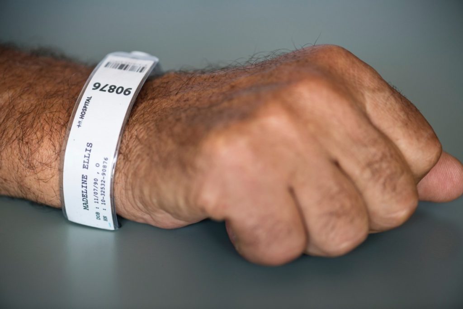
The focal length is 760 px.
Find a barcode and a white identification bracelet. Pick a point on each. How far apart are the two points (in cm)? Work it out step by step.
Barcode: at (125, 66), depth ≈ 34.7 cm
White identification bracelet: at (101, 137), depth ≈ 31.5 cm
Offset across the image ≈ 3.3 cm
Depth offset = 34.7 − 31.5 = 3.2 cm
Total distance = √(offset across the image² + depth offset²) = √(3.3² + 3.2²) = 4.6 cm
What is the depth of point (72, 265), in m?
0.306
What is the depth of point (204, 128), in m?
0.295
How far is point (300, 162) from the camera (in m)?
0.286
